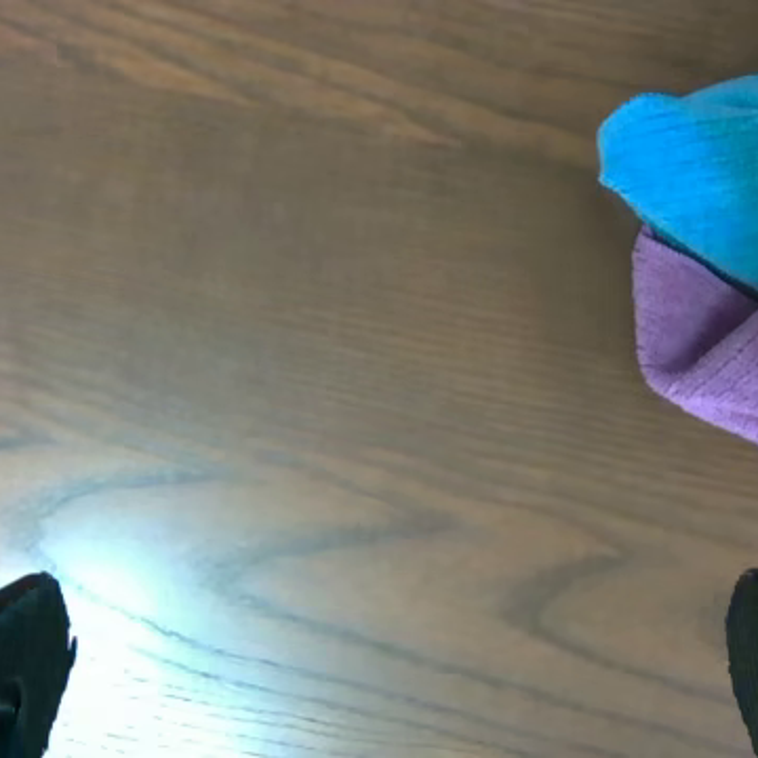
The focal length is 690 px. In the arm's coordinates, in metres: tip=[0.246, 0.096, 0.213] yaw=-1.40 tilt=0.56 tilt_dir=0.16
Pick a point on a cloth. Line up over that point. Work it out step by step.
Cloth: pixel (746, 165)
Spot straight below the gripper: (384, 516)
Error right in the image ≈ 0.148 m
Error up in the image ≈ 0.147 m
Image right, in the arm's axes = (cos(yaw), sin(yaw)) = (cos(-1.40), sin(-1.40)) = (0.170, -0.985)
Image up, in the arm's axes = (-sin(yaw), cos(yaw)) = (0.985, 0.170)
Move = error right × image right + error up × image up = 0.148 × (0.170, -0.985) + 0.147 × (0.985, 0.170) = (0.170, -0.121) m
Goal = tip + move = (0.246, 0.096) + (0.170, -0.121) = (0.416, -0.025) m
Distance to move = √(0.170² + (-0.121)²) = 0.209 m
Lined up before moving (within 0.02 m)? 0.209 ≥ 0.02, so no
